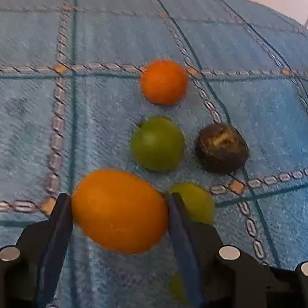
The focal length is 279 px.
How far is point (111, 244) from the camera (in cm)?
11.2
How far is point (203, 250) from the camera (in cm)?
7.9
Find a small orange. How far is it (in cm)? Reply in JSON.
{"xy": [164, 82], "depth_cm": 21.0}
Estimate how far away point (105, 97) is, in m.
0.223
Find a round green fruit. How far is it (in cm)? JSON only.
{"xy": [157, 144], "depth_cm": 16.7}
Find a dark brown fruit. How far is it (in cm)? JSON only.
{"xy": [222, 147], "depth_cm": 17.8}
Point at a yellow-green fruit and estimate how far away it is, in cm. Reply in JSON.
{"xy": [195, 199], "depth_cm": 14.7}
